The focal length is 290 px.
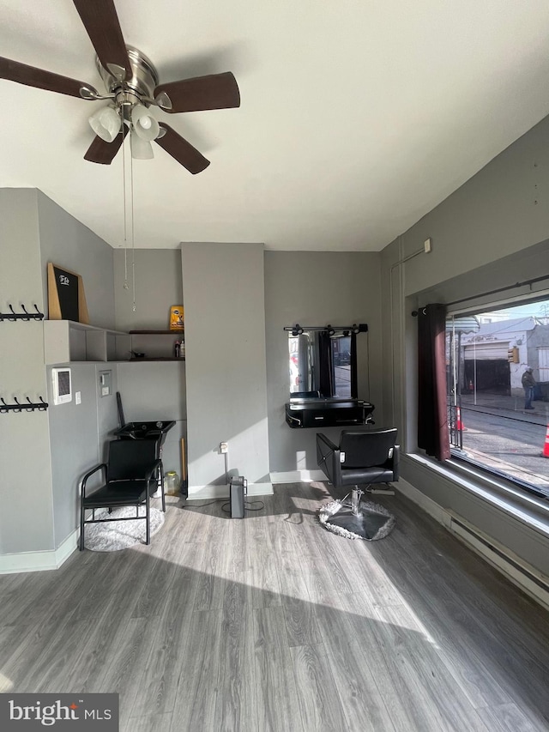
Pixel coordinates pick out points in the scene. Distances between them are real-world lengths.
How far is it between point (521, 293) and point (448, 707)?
238 centimetres

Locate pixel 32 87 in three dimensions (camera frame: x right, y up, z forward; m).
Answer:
(-1.12, 1.28, 1.34)

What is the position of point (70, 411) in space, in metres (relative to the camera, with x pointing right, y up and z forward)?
(-1.68, -0.37, 2.39)

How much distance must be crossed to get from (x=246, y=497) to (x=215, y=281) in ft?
7.86

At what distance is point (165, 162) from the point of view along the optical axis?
73.2 inches

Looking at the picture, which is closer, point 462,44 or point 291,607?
point 462,44

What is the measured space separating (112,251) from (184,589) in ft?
11.0

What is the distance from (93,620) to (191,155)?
2684 mm

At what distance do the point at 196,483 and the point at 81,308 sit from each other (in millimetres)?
2076

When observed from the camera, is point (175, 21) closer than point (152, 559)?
Yes

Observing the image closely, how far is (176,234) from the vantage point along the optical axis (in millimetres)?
2979

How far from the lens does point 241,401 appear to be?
323 cm

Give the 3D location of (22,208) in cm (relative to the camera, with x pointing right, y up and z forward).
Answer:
(-180, 113, 207)

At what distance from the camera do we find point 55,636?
5.26 feet

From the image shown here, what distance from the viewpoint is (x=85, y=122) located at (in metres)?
1.54

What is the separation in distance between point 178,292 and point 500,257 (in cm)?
302

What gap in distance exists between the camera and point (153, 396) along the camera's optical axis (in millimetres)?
3377

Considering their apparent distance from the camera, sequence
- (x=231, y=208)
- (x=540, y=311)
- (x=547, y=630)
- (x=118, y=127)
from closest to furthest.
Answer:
(x=118, y=127) < (x=547, y=630) < (x=540, y=311) < (x=231, y=208)

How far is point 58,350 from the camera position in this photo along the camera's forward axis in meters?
2.07

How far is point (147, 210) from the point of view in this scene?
247cm

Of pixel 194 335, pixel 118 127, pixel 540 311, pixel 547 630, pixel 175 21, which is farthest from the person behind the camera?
pixel 194 335

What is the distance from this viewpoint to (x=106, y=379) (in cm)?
305

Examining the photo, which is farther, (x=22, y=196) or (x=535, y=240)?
(x=22, y=196)
